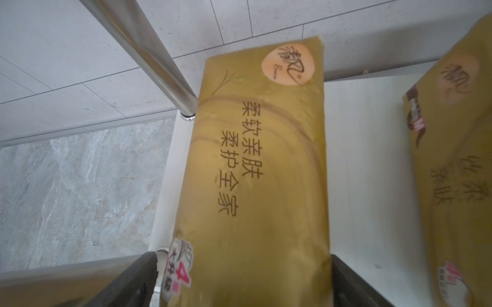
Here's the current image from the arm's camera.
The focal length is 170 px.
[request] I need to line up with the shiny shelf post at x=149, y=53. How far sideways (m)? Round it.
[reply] Left by 0.07 meters
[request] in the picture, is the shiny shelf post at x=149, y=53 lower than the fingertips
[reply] No
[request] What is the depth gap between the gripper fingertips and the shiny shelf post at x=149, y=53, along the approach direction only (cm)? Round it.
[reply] Approximately 10 centimeters
